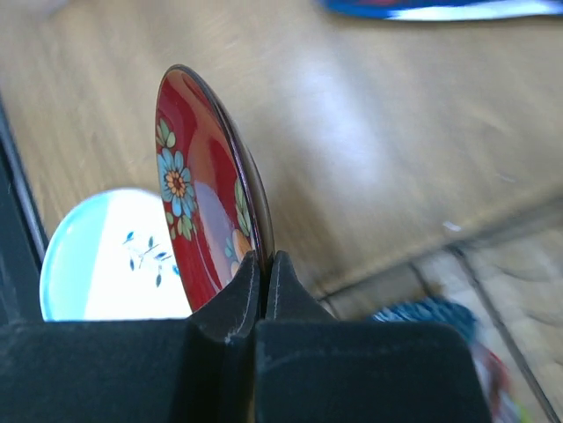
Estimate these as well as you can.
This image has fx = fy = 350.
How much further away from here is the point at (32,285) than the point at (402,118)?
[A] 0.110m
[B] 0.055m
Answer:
[A] 0.110m
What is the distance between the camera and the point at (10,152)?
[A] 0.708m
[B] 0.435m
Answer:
[B] 0.435m
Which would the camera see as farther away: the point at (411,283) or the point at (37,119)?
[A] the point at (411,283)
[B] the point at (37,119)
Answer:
[B] the point at (37,119)
